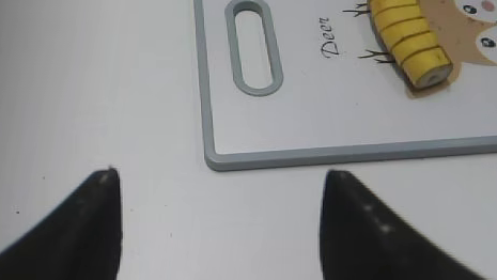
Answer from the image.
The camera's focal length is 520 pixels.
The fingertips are 0.223 m off the work surface.
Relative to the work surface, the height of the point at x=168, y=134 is 0.000 m.
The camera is 0.337 m above the work surface.
